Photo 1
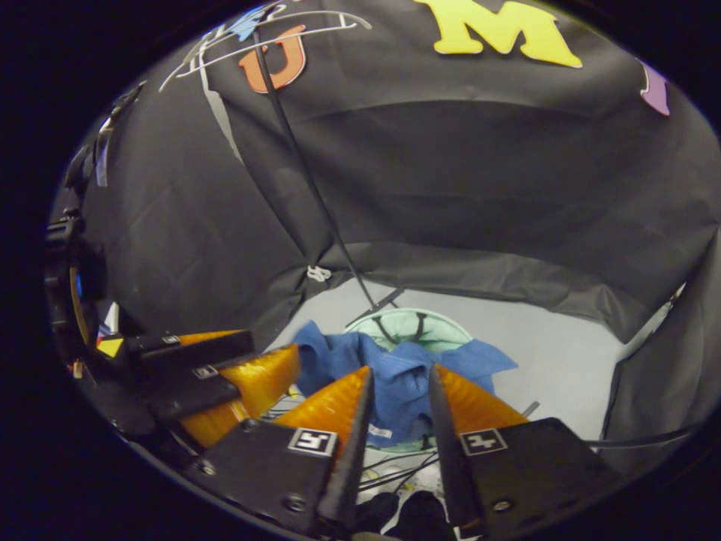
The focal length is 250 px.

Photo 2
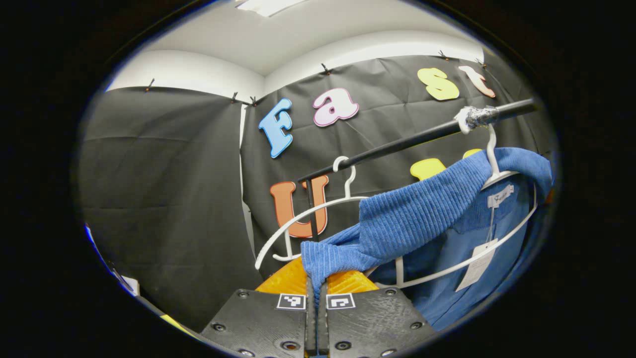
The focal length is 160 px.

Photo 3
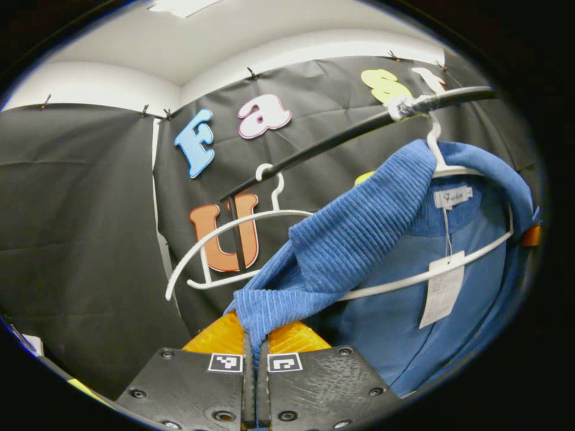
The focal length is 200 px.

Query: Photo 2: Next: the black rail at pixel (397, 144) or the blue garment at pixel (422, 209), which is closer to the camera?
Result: Closer: the blue garment
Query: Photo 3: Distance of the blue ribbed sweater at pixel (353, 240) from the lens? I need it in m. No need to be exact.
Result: Approximately 0.12 metres.
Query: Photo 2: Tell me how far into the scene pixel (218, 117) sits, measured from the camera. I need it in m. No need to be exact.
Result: Close to 0.72 metres.
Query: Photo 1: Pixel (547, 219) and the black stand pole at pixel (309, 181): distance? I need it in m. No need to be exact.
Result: They're about 0.64 metres apart.
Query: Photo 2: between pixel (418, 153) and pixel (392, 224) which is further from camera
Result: Pixel (418, 153), I'd say.
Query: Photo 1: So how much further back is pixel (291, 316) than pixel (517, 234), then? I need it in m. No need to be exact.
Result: Pixel (291, 316) sits 0.52 metres further back.
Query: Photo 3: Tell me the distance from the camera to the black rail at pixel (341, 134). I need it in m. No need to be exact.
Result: Estimated at 0.19 metres.
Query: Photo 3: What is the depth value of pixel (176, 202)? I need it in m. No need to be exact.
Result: 0.70 metres from the camera.
